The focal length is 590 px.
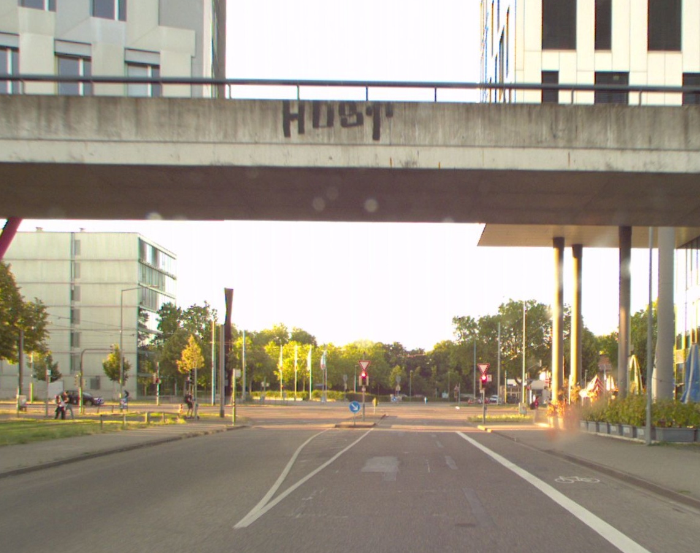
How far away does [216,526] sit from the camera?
273 inches

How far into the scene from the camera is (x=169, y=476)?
472 inches

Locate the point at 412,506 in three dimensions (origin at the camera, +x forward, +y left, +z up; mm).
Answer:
(7865, -882, -3150)

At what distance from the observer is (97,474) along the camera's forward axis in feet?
42.9

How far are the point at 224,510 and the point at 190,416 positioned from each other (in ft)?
112

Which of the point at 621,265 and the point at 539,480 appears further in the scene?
the point at 621,265

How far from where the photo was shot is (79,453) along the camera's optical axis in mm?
17404

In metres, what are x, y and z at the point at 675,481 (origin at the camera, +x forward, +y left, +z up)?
(8.59, -5.22, -3.18)

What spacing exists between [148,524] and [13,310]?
48.4 metres

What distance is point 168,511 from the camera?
806cm

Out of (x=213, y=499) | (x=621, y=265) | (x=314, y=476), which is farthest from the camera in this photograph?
(x=621, y=265)

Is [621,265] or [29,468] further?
[621,265]

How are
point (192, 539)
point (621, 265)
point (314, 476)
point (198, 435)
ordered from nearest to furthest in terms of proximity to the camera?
point (192, 539) → point (314, 476) → point (198, 435) → point (621, 265)

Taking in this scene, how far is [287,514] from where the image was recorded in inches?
297

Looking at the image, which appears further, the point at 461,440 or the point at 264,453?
the point at 461,440

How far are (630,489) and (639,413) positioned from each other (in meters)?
9.96

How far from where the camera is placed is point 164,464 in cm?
1469

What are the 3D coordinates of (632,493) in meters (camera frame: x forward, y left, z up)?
(8.24, -4.33, -3.22)

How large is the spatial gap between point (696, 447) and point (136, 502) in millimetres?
14432

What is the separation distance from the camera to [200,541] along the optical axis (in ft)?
20.4

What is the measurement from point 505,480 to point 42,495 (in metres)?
7.98

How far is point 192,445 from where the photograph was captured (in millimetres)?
20978

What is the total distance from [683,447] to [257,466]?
11.6m
